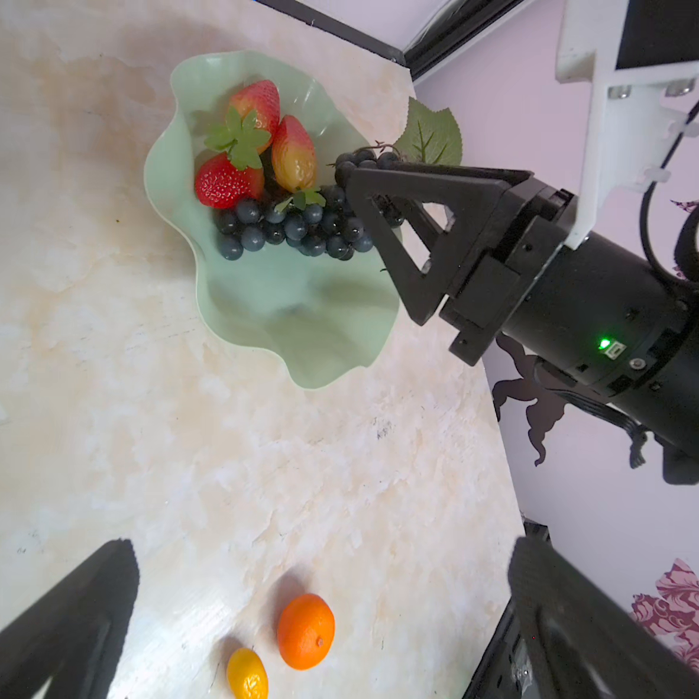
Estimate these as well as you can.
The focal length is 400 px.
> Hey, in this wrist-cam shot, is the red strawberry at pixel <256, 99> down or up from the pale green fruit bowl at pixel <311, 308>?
up
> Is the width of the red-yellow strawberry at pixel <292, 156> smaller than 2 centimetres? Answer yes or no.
no
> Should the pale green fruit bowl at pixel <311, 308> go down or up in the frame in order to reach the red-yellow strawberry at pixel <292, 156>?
up
